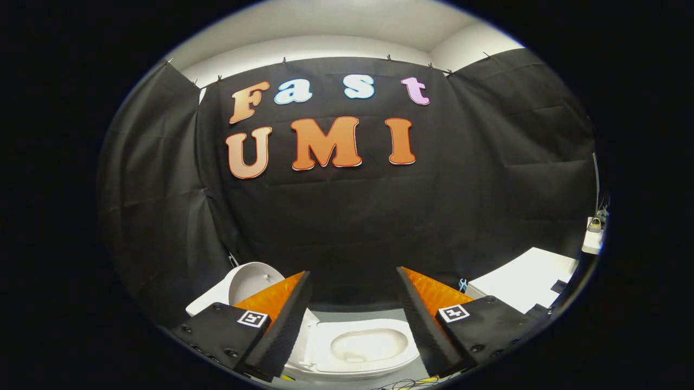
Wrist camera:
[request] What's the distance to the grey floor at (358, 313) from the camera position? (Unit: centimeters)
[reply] 109.2 centimeters
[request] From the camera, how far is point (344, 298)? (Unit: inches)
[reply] 42.0 inches
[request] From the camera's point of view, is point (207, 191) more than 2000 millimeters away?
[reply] No
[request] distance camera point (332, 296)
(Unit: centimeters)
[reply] 106.3 centimeters
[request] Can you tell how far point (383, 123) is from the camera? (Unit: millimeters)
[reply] 972 millimeters
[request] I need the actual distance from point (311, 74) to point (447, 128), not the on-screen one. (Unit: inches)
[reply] 42.4 inches
